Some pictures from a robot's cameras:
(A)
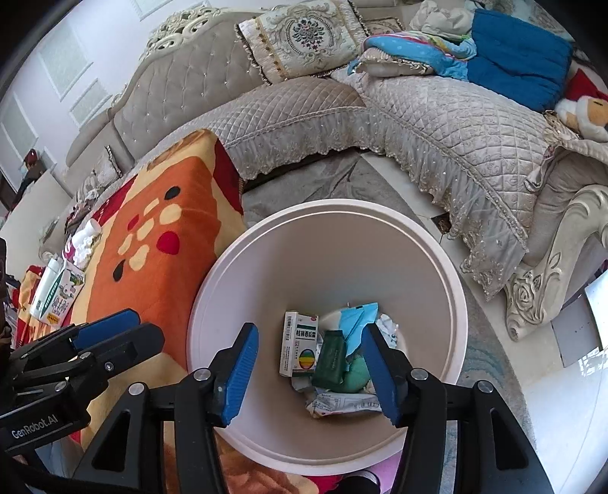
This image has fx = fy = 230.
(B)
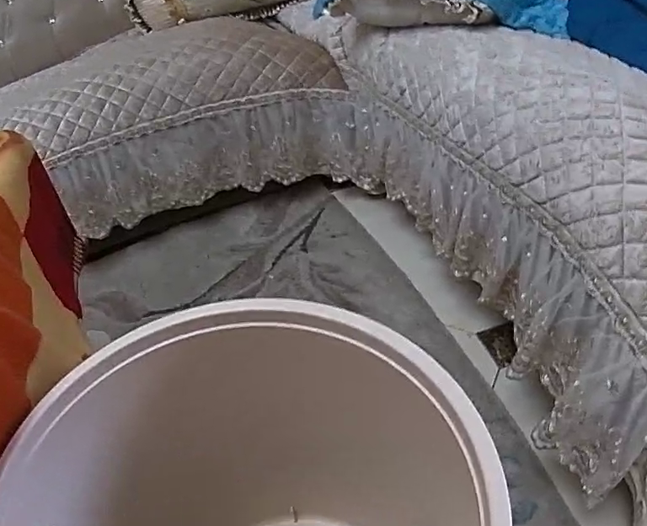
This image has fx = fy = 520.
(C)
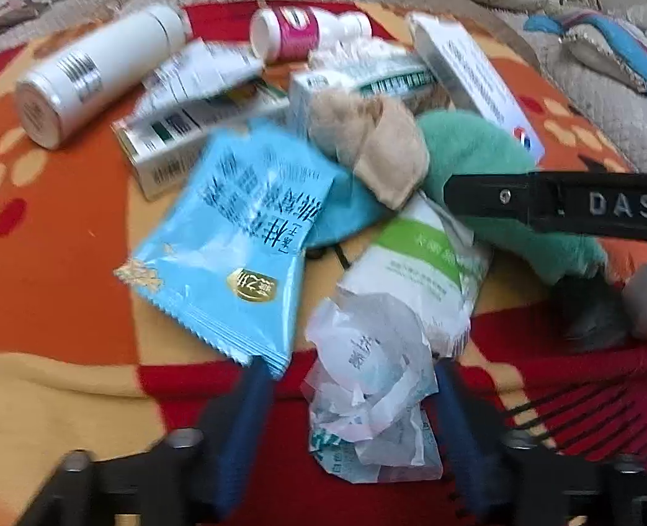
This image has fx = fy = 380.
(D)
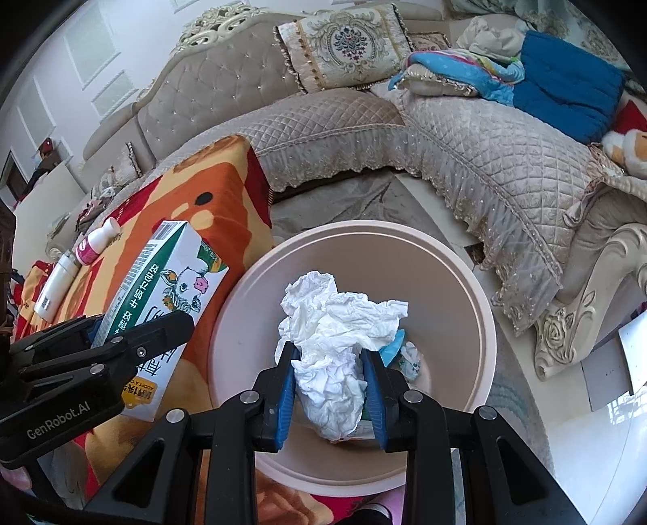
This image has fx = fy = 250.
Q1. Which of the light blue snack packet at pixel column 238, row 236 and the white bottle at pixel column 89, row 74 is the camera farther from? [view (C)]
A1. Farther: the white bottle

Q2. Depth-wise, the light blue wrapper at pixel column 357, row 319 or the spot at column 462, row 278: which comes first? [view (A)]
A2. The nearer one is the light blue wrapper at pixel column 357, row 319.

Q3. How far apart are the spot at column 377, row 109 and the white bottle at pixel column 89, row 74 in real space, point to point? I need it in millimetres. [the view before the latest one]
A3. ~204mm

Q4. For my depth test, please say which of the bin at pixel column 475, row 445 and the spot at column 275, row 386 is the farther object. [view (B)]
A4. The spot at column 275, row 386 sits farther back.

